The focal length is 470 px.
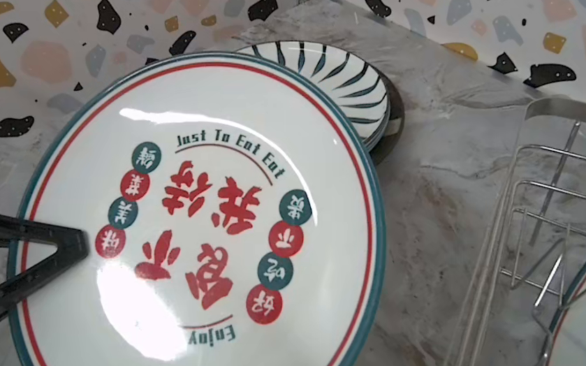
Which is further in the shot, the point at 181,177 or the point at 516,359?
the point at 516,359

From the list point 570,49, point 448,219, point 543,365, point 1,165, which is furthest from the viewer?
point 570,49

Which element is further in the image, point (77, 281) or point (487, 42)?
point (487, 42)

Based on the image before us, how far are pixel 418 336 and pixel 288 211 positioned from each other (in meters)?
0.16

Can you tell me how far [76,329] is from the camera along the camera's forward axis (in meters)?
0.24

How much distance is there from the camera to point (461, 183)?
44.4 centimetres

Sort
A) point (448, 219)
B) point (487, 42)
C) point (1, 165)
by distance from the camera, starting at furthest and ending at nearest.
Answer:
point (487, 42) → point (1, 165) → point (448, 219)

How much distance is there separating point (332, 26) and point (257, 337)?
1.662ft

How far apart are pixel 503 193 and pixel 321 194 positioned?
0.25 metres

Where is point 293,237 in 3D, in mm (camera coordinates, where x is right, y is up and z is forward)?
(-1, -26, 245)

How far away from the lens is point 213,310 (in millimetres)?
239

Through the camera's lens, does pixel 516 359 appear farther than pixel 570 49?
No

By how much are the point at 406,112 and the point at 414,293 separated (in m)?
0.21

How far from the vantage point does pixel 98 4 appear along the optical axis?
1.865ft

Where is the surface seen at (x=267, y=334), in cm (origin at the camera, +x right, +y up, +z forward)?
(-1.4, -6.9, 23.0)

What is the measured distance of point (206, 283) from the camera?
24.4 cm

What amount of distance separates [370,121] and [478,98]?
15.0cm

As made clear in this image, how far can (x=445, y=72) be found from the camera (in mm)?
564

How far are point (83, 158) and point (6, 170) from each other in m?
0.27

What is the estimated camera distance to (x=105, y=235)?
0.852ft

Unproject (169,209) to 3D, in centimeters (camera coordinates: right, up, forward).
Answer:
(-7.1, -1.4, 26.0)

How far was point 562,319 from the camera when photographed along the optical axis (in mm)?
322

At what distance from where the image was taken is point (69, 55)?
0.58 m
